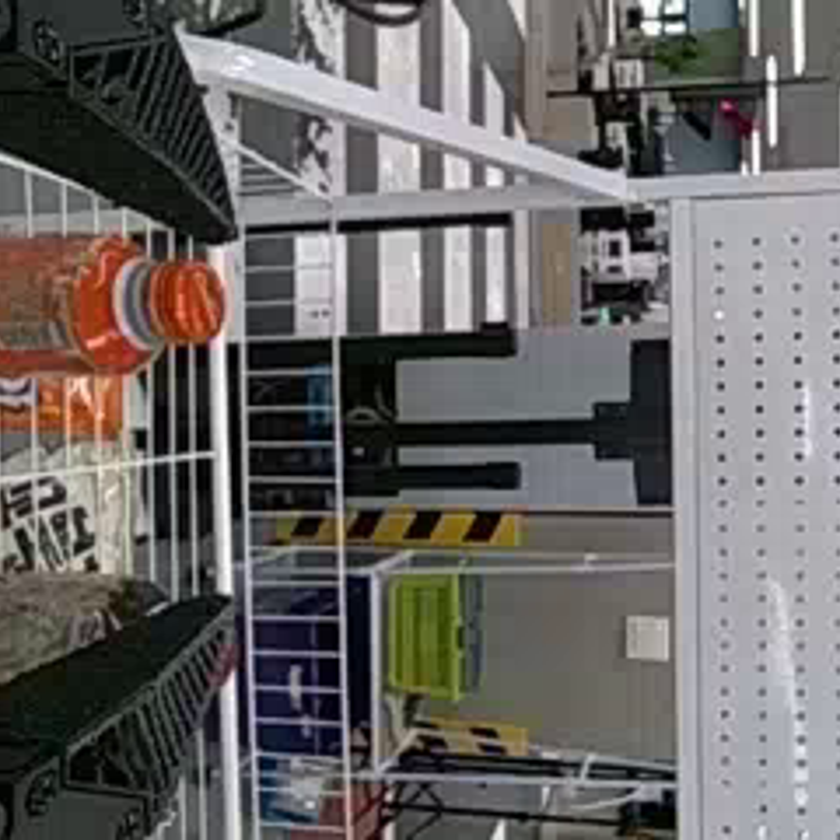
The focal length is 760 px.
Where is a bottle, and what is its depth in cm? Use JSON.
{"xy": [40, 306], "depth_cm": 31.2}
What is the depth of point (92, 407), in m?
0.545
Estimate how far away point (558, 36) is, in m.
6.976
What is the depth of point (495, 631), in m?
2.260
